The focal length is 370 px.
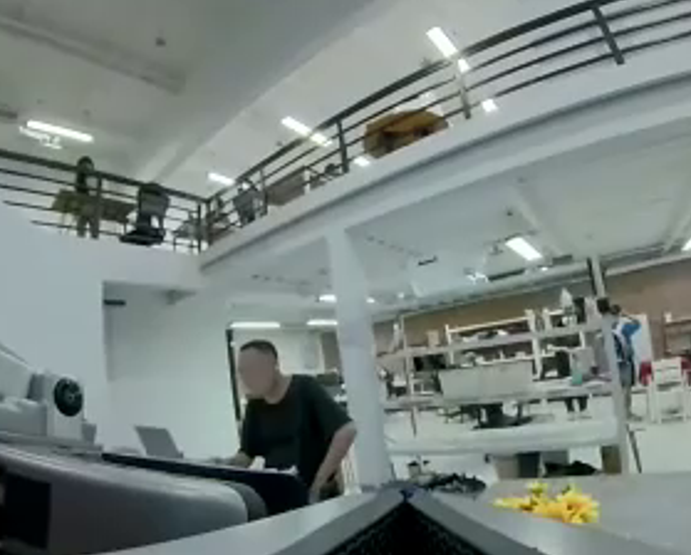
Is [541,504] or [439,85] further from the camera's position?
[439,85]

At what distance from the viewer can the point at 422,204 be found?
310.9 centimetres

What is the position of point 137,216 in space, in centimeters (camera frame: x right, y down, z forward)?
(-276.7, -82.3, 476.8)

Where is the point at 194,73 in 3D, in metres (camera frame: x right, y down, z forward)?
(-2.311, -3.047, 5.220)

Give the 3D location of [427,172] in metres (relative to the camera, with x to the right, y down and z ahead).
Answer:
(0.646, -0.864, 2.941)

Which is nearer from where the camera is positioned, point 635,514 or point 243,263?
point 635,514

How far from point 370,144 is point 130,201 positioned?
3.38 metres

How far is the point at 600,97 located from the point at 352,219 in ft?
7.28

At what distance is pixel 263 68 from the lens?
4861 mm

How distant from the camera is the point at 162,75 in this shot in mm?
5241

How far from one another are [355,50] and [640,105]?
4.28m

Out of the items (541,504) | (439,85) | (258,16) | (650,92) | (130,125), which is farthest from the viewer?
(130,125)

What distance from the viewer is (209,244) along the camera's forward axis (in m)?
5.33

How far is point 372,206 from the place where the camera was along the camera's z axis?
3.26 metres

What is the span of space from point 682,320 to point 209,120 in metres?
8.95

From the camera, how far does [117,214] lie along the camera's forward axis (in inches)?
183.80

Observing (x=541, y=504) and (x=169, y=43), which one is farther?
(x=169, y=43)

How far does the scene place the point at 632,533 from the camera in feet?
1.52

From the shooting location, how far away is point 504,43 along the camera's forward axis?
2.90 meters

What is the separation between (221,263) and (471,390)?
3.39m

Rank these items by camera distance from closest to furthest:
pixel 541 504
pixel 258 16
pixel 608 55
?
pixel 541 504 < pixel 608 55 < pixel 258 16

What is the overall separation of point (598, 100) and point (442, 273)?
1.71 meters

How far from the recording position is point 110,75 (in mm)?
5135
